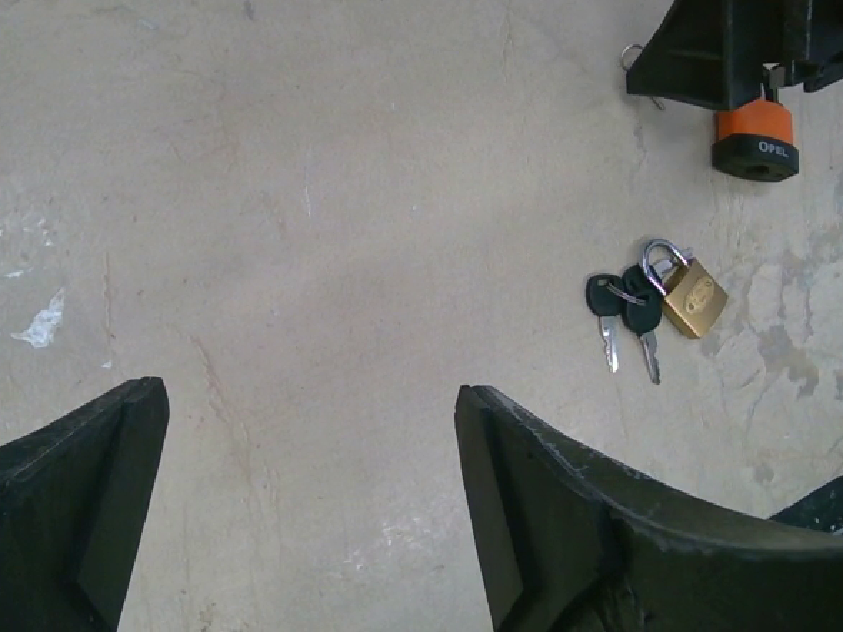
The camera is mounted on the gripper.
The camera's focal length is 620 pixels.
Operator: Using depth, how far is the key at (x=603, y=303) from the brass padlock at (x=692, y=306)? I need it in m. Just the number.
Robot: 0.052
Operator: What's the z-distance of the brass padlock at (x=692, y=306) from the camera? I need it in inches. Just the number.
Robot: 13.5
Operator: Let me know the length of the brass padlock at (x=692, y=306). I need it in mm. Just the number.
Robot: 58
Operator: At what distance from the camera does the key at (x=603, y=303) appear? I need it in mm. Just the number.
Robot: 341
